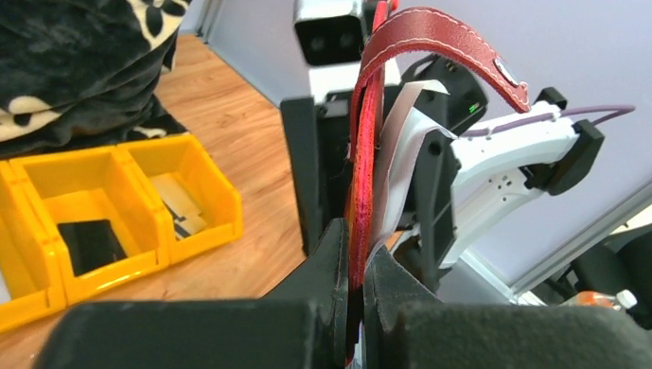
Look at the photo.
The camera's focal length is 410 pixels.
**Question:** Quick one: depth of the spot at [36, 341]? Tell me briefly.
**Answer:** Close to 18.2 inches.

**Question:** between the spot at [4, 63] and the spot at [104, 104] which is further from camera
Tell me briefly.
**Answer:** Probably the spot at [104, 104].

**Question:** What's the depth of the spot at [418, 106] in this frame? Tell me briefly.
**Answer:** Around 9.1 inches.

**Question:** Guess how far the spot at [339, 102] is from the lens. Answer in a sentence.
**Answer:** It's roughly 10.5 inches from the lens.

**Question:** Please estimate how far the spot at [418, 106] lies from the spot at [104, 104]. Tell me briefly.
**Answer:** Close to 20.1 inches.

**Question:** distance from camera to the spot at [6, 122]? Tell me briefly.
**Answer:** Roughly 21.1 inches from the viewpoint.

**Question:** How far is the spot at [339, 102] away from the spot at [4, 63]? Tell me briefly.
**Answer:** Somewhere around 17.7 inches.

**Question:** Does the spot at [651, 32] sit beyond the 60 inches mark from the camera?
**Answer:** No

